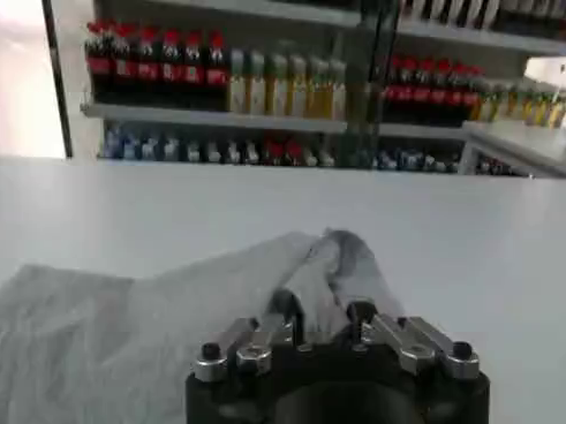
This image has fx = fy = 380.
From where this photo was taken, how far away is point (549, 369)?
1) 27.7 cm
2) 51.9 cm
1
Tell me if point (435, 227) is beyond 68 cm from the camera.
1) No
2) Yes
1
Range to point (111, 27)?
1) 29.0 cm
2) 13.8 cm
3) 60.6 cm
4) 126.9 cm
4
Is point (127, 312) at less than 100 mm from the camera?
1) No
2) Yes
1
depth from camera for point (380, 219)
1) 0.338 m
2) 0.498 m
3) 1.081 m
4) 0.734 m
2
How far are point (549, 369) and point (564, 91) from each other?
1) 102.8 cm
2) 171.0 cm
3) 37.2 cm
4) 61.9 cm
2
